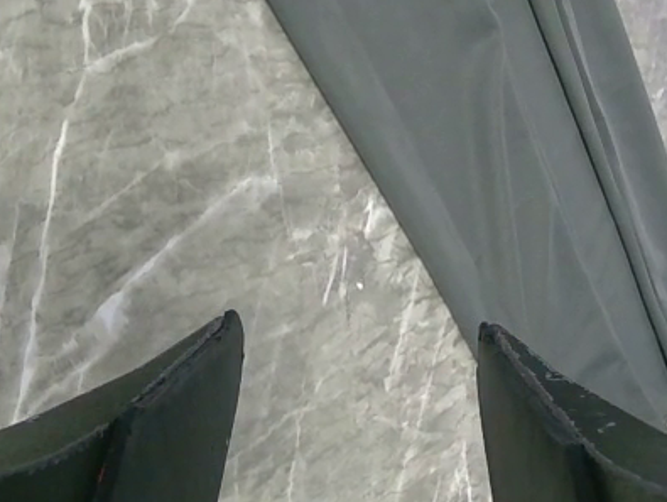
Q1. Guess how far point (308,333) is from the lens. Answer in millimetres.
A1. It's 317 mm away.

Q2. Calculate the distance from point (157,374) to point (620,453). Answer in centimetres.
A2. ~7.1 cm

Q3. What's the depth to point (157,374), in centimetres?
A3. I'd estimate 10.9 cm.

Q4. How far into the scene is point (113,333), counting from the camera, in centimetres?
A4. Its depth is about 26.6 cm.

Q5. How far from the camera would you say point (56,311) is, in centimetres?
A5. I'd estimate 25.3 cm.

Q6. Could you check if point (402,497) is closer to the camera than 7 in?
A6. no

